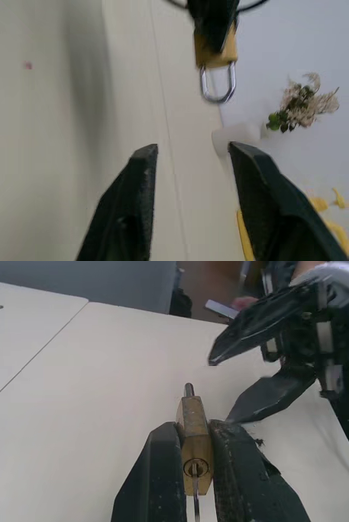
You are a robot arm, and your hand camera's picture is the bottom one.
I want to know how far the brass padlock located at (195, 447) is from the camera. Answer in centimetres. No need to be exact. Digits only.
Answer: 9
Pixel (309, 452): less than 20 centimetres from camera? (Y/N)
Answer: N
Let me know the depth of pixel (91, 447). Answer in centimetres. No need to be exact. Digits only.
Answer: 27
